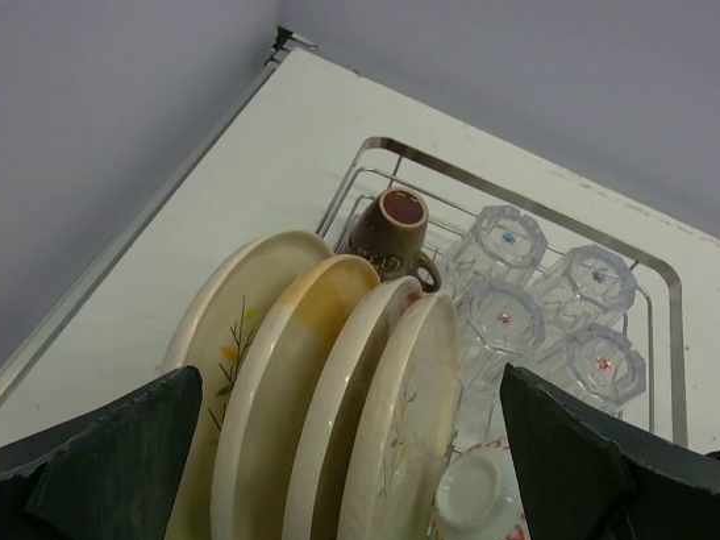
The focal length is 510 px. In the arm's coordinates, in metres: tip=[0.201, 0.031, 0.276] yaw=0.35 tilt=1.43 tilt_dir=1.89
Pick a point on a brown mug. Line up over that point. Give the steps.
Brown mug: pixel (387, 236)
Where the gripper would land: (310, 474)
Error right in the image ~ 0.059 m
Error up in the image ~ 0.217 m
Image right, in the arm's axes = (cos(yaw), sin(yaw)) = (cos(0.35), sin(0.35)) = (0.939, 0.343)
Image up, in the arm's axes = (-sin(yaw), cos(yaw)) = (-0.343, 0.939)
Move = error right * image right + error up * image up = 0.059 * (0.939, 0.343) + 0.217 * (-0.343, 0.939) = (-0.019, 0.224) m
New position = tip + move = (0.201, 0.031) + (-0.019, 0.224) = (0.182, 0.255) m
Length of the move = sqrt((-0.019)**2 + 0.224**2) = 0.225 m
Already lined up (within 0.02 m)? 0.225 >= 0.02, so no
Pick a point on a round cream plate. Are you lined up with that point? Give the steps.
Round cream plate: pixel (217, 328)
Where the gripper would land: (310, 474)
Error right in the image ~ -0.047 m
Error up in the image ~ 0.066 m
Image right, in the arm's axes = (cos(yaw), sin(yaw)) = (cos(0.35), sin(0.35)) = (0.939, 0.343)
Image up, in the arm's axes = (-sin(yaw), cos(yaw)) = (-0.343, 0.939)
Move = error right * image right + error up * image up = -0.047 * (0.939, 0.343) + 0.066 * (-0.343, 0.939) = (-0.067, 0.046) m
New position = tip + move = (0.201, 0.031) + (-0.067, 0.046) = (0.134, 0.077) m
Length of the move = sqrt((-0.067)**2 + 0.046**2) = 0.081 m
Lined up (within 0.02 m)? 0.081 >= 0.02, so no
